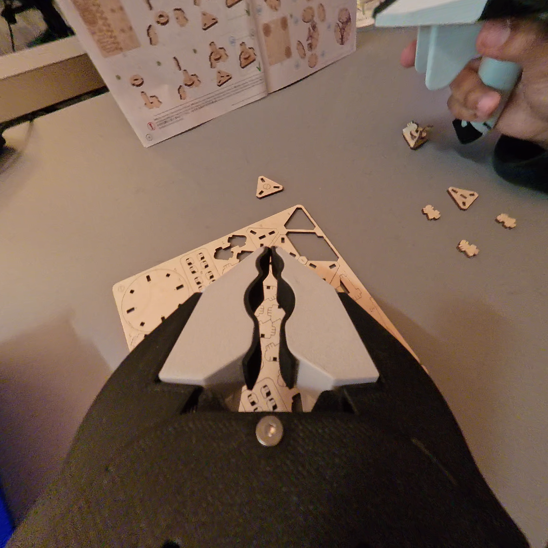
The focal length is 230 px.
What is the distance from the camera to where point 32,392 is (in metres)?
0.160

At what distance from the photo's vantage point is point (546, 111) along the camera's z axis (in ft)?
0.619

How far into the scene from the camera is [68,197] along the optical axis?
0.761 ft

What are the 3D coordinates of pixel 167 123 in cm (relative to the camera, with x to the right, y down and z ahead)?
(-12.2, -17.3, 26.4)

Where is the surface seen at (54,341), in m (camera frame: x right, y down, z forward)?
(-0.166, 0.051, 0.175)

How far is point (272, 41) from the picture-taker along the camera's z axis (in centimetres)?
28.1

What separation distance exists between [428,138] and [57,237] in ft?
1.342

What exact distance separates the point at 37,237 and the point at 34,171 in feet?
0.302

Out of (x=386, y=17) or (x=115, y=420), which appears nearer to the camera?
(x=115, y=420)

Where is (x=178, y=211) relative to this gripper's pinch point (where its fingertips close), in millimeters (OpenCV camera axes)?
(-95, -48, 76)

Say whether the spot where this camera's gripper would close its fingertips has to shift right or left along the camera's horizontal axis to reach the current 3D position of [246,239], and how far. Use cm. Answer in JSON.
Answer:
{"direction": "left", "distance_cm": 2.6}

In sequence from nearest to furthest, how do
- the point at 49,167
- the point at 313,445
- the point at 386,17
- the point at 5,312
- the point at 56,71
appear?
the point at 313,445 < the point at 386,17 < the point at 5,312 < the point at 49,167 < the point at 56,71

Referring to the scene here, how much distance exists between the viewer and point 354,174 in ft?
0.832

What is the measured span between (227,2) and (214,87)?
0.241ft

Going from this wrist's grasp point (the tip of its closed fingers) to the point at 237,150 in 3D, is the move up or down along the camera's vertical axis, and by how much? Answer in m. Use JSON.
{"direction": "up", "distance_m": 0.129}

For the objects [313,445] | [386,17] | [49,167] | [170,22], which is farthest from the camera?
[49,167]

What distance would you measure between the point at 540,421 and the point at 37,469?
0.333 meters

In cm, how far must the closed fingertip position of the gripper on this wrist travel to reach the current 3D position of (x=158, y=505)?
12.7

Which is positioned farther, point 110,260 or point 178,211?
point 178,211

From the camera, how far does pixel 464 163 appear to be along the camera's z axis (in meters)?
0.264

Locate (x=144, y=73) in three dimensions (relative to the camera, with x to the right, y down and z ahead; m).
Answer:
(-0.133, -0.206, 0.236)

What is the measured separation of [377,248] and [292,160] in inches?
5.39

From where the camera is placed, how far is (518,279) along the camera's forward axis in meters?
0.205

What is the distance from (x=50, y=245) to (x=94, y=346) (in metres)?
0.111

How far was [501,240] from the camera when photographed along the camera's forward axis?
0.725ft

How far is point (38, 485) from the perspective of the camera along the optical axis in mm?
139

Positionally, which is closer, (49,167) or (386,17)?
(386,17)
